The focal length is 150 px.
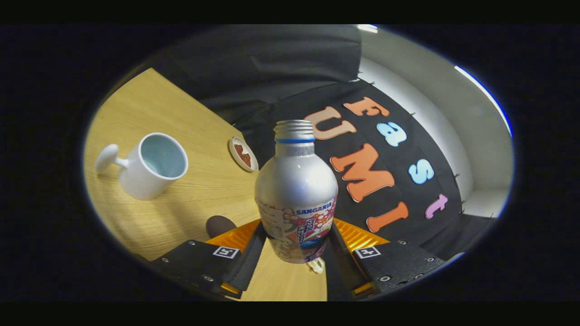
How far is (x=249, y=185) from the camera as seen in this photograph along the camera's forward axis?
23.61 inches

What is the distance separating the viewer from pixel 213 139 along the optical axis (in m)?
0.460

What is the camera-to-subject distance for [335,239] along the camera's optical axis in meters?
0.108

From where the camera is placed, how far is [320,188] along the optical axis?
9.6 cm

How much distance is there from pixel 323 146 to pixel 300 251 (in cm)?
80.3

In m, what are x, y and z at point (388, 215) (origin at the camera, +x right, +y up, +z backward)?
(0.560, -0.319, -0.713)

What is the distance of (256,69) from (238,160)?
1.874 ft

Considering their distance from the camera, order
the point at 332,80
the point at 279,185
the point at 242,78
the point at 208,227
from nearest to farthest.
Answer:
the point at 279,185 → the point at 208,227 → the point at 242,78 → the point at 332,80

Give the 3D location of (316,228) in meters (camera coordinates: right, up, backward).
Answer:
(0.017, -0.053, -0.105)

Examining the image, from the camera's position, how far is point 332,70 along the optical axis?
78.2cm

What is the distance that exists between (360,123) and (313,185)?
0.912 metres

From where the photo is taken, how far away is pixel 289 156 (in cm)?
10.0

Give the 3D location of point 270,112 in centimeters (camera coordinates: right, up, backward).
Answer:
(-15.8, 42.1, -89.9)

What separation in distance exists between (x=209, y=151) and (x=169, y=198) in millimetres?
253

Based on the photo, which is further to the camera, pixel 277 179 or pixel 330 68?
pixel 330 68

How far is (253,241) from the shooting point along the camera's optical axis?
99 mm

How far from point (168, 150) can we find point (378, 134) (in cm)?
98.6

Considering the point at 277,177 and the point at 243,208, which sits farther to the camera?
the point at 243,208

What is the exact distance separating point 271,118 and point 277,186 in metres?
0.914

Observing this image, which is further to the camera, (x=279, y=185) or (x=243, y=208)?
(x=243, y=208)

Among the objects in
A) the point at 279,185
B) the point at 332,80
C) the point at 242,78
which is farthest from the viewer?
the point at 332,80

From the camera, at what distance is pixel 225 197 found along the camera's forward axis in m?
0.379

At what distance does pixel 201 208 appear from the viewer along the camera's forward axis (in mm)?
258
